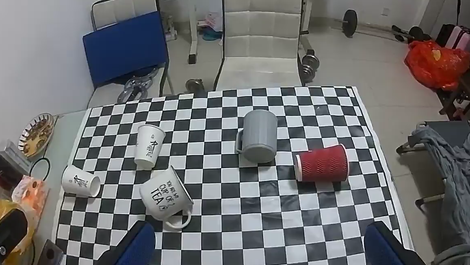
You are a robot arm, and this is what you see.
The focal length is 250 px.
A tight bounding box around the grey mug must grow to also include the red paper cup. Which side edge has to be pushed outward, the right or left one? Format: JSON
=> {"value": "right"}
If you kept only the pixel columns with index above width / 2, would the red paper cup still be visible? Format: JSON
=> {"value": "yes"}
